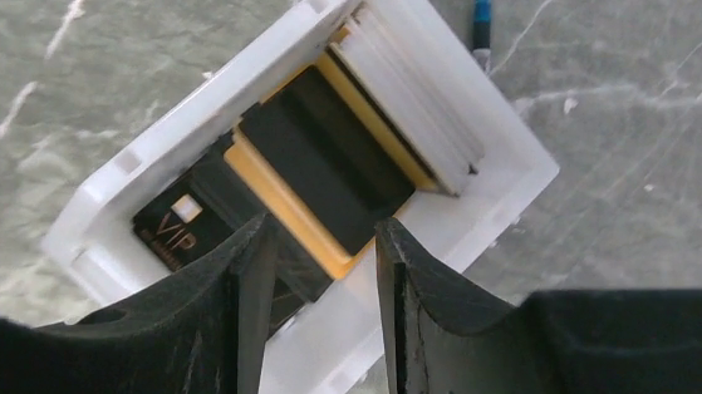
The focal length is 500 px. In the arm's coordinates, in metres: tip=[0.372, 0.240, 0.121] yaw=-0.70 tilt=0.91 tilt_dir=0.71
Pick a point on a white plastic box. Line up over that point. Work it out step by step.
White plastic box: pixel (323, 353)
Going straight down, the gripper lands at: (300, 200)
Gap right in the picture: about 0.004 m
Gap up in the picture: about -0.059 m
Picture right, in the arm's axes = (cos(yaw), sin(yaw)) = (cos(-0.70), sin(-0.70)) = (0.765, -0.644)
Picture up, in the arm's axes = (-sin(yaw), cos(yaw)) = (0.644, 0.765)
Move = gap right * picture right + gap up * picture up = 0.004 * (0.765, -0.644) + (-0.059) * (0.644, 0.765) = (-0.035, -0.048) m
Target = tip + move = (0.372, 0.240) + (-0.035, -0.048) = (0.337, 0.192) m
Length of the move = sqrt((-0.035)^2 + (-0.048)^2) = 0.059 m
Lined up already (within 0.02 m)? 0.059 >= 0.02, so no
